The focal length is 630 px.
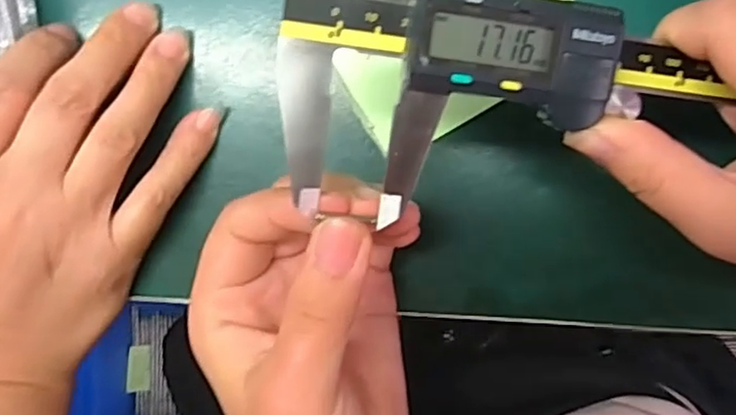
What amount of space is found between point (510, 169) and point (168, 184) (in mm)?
131

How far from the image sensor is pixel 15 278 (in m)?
0.240

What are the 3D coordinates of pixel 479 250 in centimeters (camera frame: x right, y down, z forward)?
(4.6, 1.7, 25.3)

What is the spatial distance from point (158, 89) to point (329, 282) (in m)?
0.112

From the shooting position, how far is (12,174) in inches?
9.22

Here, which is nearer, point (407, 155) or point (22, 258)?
point (407, 155)

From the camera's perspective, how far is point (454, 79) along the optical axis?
0.164 m

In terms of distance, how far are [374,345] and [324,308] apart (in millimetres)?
58

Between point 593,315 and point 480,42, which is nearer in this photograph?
point 480,42

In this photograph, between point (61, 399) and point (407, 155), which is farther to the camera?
point (61, 399)

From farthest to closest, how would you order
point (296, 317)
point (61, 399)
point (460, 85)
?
point (61, 399)
point (296, 317)
point (460, 85)

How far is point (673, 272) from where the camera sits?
9.55 inches

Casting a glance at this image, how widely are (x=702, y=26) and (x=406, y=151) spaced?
0.089 m

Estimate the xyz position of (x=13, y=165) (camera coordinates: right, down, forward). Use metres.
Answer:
(-0.120, -0.016, 0.234)

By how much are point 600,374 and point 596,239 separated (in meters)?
0.149

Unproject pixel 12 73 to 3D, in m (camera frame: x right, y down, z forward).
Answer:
(-0.121, -0.048, 0.232)

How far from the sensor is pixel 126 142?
0.237 m

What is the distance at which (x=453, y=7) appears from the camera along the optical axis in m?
0.159

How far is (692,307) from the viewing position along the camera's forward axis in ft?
0.789

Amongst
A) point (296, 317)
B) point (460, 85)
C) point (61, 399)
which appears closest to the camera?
point (460, 85)

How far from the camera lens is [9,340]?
0.814ft

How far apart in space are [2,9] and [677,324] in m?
0.284

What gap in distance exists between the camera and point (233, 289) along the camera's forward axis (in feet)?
0.695
